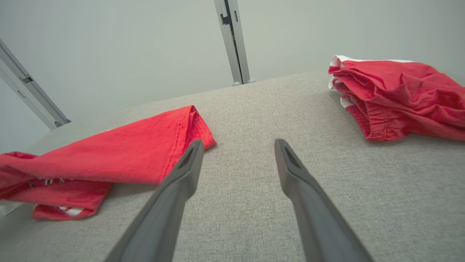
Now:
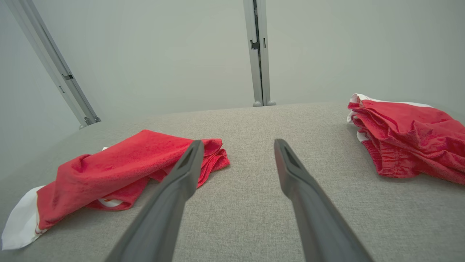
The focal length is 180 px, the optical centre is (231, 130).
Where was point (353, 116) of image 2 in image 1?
[335, 81]
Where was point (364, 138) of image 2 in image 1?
[348, 103]
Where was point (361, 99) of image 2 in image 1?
[341, 60]
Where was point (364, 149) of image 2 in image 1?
[349, 115]
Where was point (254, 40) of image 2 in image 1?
[224, 15]
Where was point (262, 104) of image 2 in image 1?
[241, 83]
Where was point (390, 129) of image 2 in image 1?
[376, 87]
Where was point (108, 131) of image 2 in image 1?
[74, 132]
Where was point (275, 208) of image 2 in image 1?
[258, 191]
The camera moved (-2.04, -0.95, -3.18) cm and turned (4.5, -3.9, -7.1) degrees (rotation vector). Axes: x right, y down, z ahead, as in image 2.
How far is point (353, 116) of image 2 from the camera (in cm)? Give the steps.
Match in image 1: (335, 81)
Lens distortion: small
With the camera's turn undone = (335, 81) rotated by (-4.5, 3.9, 7.1) degrees = (355, 108)
Disparity in y = 108 − 116 = -8 px, too small to triangulate
Depth by eye ≈ 30.3 cm
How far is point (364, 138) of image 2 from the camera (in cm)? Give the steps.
Match in image 1: (348, 103)
Lens distortion: small
With the camera's turn undone = (348, 103) rotated by (-4.5, 3.9, 7.1) degrees = (367, 132)
Disparity in y = 132 − 138 = -6 px, too small to triangulate
Depth by eye ≈ 28.9 cm
